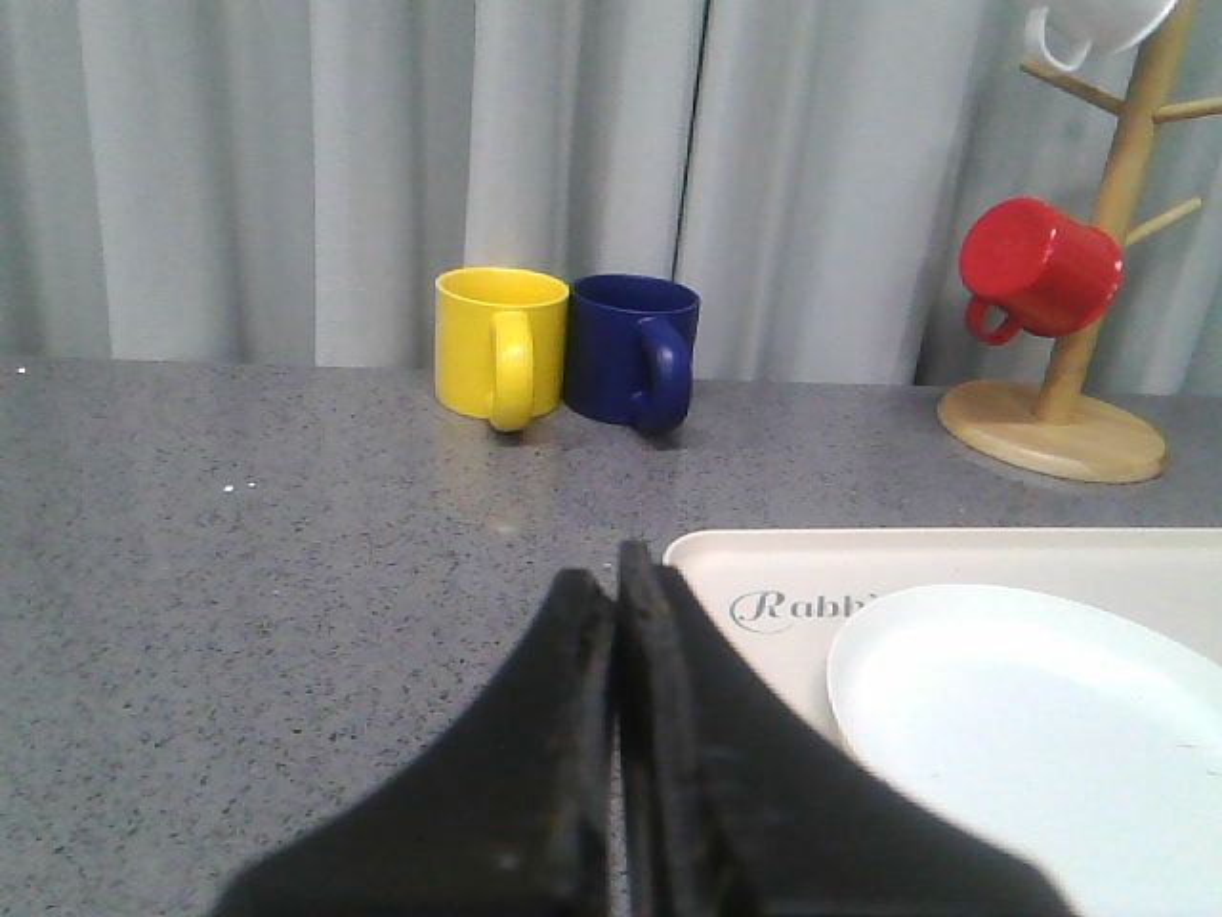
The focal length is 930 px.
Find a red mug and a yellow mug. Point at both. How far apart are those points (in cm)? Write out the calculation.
Red mug: at (1051, 268), depth ≈ 55.4 cm
Yellow mug: at (499, 358), depth ≈ 56.0 cm
Gap across the image ≈ 32.9 cm
Depth gap = 56.0 - 55.4 = 0.6 cm
Distance = √(gap across the image² + depth gap²) = √(32.9² + 0.6²) = 32.9 cm
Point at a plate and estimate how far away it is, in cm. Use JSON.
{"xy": [1051, 725], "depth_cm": 38.5}
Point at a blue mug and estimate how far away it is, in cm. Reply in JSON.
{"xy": [631, 342], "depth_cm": 59.4}
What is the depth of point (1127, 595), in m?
0.48
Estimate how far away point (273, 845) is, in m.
0.30
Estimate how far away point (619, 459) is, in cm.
57.6
